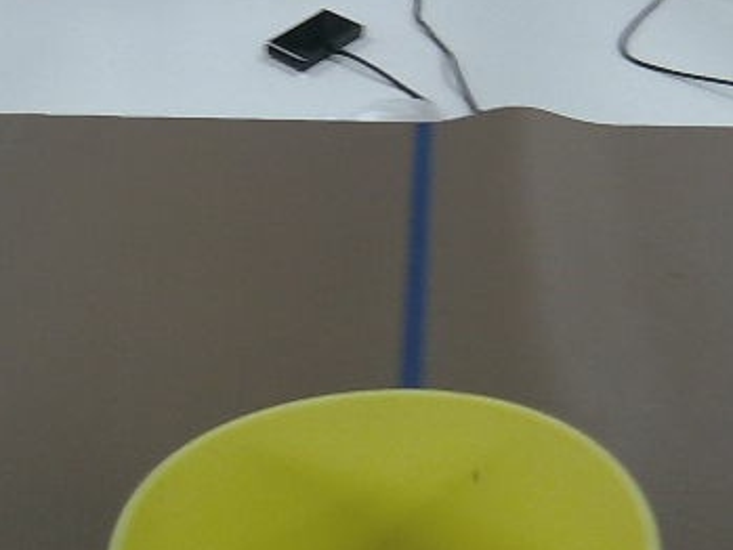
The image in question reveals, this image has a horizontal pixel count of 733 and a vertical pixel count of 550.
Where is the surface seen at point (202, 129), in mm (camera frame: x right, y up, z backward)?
(-97, 86, -567)

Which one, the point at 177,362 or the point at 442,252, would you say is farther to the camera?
the point at 442,252

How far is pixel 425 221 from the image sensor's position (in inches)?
19.85

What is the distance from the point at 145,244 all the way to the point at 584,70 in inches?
13.75

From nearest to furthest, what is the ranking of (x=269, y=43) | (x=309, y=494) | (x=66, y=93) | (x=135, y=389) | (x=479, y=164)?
(x=309, y=494), (x=135, y=389), (x=479, y=164), (x=66, y=93), (x=269, y=43)

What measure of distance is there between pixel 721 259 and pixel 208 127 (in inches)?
11.38

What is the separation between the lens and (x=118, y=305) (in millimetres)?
463

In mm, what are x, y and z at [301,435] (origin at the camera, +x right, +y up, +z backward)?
(-11, -26, -162)

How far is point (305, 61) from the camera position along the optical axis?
2.213 ft

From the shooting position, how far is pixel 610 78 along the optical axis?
2.192 feet

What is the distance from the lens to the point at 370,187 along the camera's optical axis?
52.5 cm

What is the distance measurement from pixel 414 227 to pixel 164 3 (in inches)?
14.58

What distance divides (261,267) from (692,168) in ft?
0.788

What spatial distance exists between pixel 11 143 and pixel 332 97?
0.206 m

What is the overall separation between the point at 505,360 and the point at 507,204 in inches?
4.19

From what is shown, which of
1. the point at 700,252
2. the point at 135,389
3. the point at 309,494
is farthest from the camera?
the point at 700,252

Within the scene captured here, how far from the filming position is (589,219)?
50.4cm

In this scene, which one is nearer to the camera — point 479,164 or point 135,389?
point 135,389

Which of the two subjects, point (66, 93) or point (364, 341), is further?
point (66, 93)

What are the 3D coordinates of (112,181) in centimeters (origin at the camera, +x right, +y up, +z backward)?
(-14.0, 5.1, -52.9)

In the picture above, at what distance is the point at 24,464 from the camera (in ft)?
1.306

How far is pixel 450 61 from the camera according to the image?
0.691 m

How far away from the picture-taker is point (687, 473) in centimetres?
39.6
